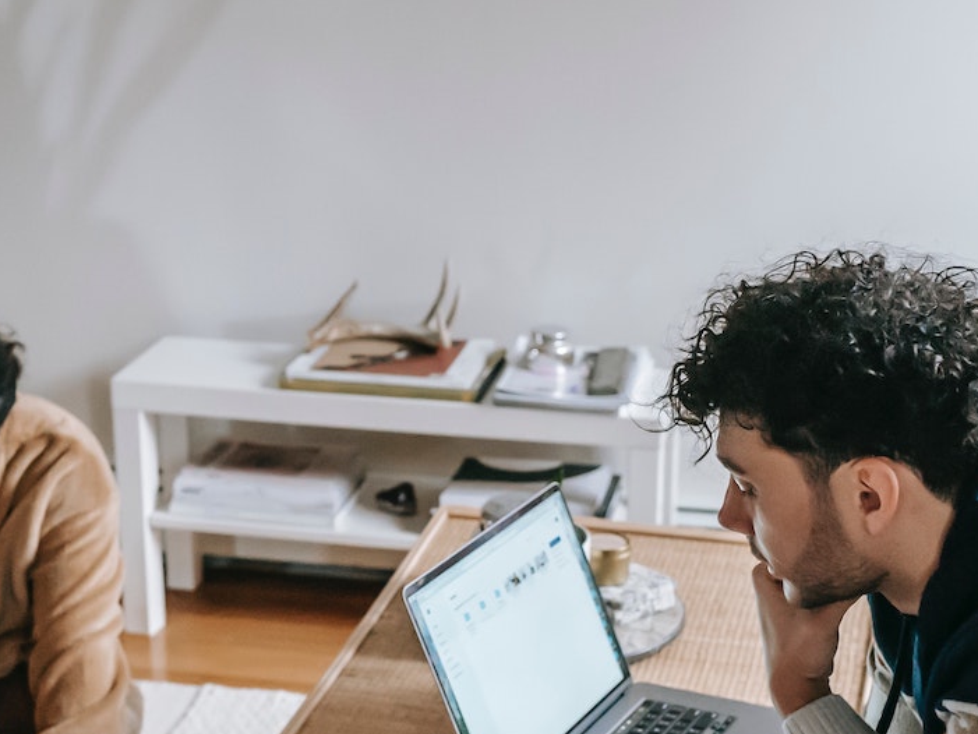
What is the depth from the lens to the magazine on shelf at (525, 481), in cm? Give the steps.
Edge pixels: (439, 496), (624, 505)
True span across the line of sight ≈ 32.3 cm
Span in the image = √((624 - 439)² + (505 - 496)²) = 185 px
Focal length ≈ 1750 px
Distance = focal length · true span / span in the image = 1750 · 32.3 / 185 = 305.5 cm
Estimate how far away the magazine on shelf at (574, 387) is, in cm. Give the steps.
Edge pixels: (495, 379), (661, 379)
True span across the line of sight ≈ 27.9 cm
Span in the image = 661 - 495 = 166 px
Distance = focal length · true span / span in the image = 1750 · 27.9 / 166 = 294.1 cm
